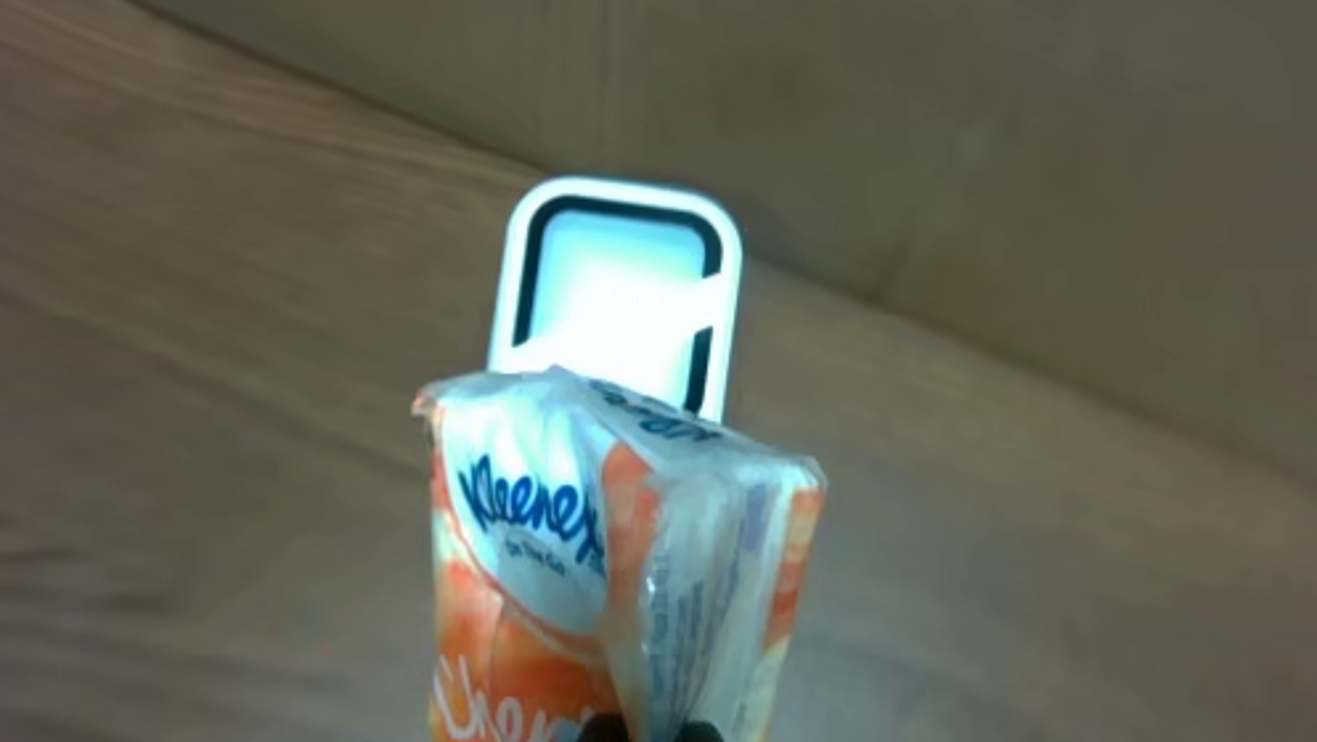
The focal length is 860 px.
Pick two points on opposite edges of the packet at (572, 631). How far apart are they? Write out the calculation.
Physical span ≈ 4.5 cm
Edge pixels: (438, 633), (791, 628)
Span in the image = √((791 - 438)² + (633 - 628)²) = 353 px
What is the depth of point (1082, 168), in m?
0.309
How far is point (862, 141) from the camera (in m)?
0.342
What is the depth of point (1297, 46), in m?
0.244
